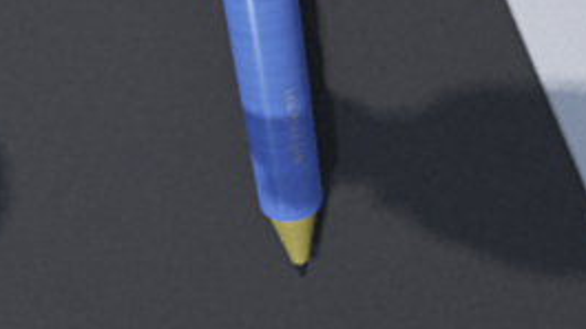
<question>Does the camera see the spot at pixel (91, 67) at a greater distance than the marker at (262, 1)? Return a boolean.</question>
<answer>True</answer>
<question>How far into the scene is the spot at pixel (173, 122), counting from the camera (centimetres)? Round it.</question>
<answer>21</answer>
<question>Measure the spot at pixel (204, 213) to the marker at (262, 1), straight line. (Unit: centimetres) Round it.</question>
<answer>7</answer>
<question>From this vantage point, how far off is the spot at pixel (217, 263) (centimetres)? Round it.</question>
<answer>23</answer>
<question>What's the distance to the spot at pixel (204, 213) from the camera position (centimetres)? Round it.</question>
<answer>22</answer>
